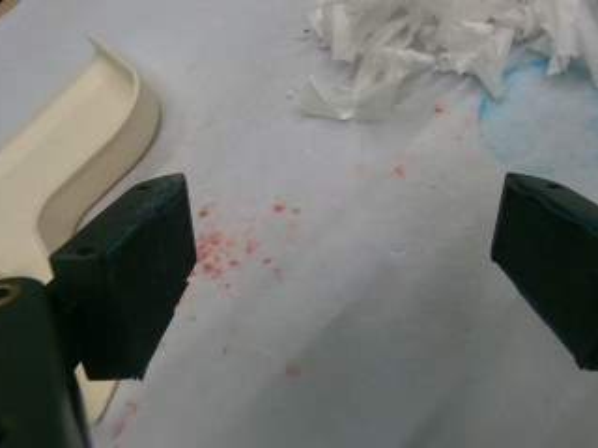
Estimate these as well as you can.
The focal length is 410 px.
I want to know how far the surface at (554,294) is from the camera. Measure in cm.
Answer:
7.8 cm from the camera.
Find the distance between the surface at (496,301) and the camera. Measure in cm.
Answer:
It's about 10.9 cm away.
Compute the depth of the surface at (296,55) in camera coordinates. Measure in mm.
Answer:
That's 185 mm.
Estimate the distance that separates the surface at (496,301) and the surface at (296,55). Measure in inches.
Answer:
Roughly 5.4 in.
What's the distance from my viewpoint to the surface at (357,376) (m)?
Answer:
Maybe 0.113 m.
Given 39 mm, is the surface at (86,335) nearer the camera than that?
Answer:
No.
